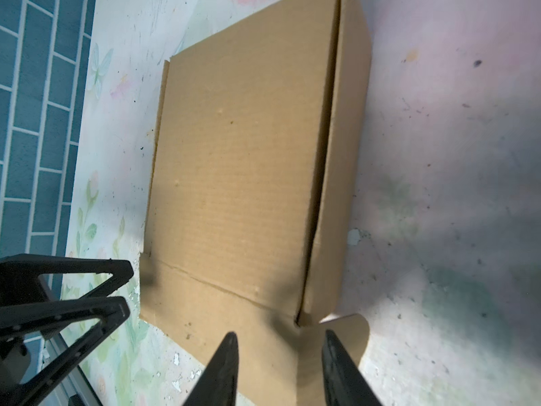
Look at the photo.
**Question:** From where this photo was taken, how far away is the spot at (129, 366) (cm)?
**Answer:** 29.7

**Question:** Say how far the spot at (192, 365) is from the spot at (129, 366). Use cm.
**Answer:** 13.9

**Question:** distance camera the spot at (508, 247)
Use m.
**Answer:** 0.104

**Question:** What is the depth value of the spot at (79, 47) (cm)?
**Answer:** 52.0

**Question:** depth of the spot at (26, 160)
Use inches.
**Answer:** 18.5

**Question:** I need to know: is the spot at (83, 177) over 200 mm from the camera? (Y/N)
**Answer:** Y

